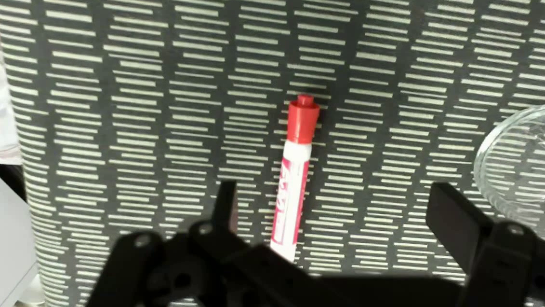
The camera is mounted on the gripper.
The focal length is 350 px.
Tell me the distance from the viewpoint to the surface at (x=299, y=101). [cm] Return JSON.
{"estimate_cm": 21.1}

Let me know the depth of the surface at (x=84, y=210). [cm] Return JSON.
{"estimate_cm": 24.7}

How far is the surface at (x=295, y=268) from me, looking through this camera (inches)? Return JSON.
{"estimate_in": 3.6}

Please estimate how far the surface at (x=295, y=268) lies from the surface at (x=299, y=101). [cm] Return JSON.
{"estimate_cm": 13.5}

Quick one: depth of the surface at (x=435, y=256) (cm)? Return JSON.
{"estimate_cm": 28.1}

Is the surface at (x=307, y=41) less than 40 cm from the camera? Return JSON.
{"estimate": true}

